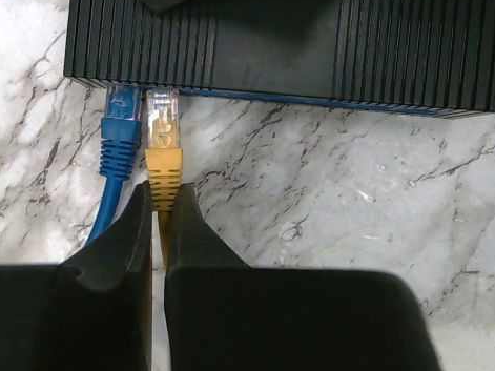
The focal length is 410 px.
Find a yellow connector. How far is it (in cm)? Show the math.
Location: (165, 152)
Edges: (148, 177), (181, 177)
Size in the image = 181 - 148 = 33 px
True size ≈ 1.1 cm
Distance from the camera = focal length * true size / size in the image = 410 * 1.1 / 33 = 13.7 cm
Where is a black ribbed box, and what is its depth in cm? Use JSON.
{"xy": [385, 17], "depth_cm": 12.9}
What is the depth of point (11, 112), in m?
0.17
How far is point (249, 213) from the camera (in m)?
0.16
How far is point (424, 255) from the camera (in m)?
0.15
